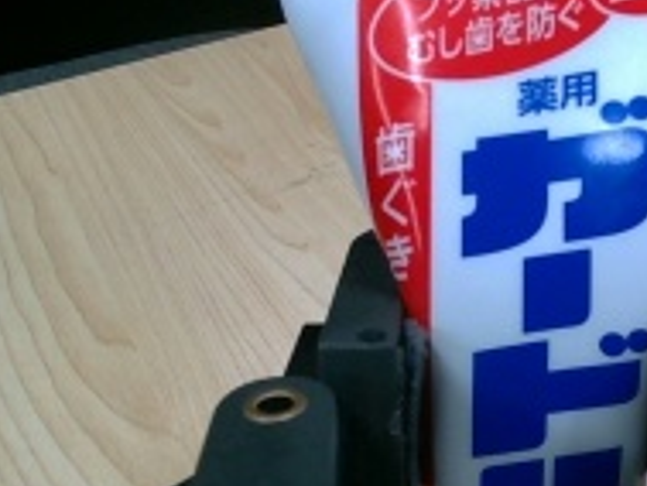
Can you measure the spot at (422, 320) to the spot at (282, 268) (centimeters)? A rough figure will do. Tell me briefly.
Approximately 31 centimetres.

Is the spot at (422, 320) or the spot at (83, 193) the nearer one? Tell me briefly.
The spot at (422, 320), by the look of it.

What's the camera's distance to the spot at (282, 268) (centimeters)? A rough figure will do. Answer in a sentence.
The depth is 39 centimetres.

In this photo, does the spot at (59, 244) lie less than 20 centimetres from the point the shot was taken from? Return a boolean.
false

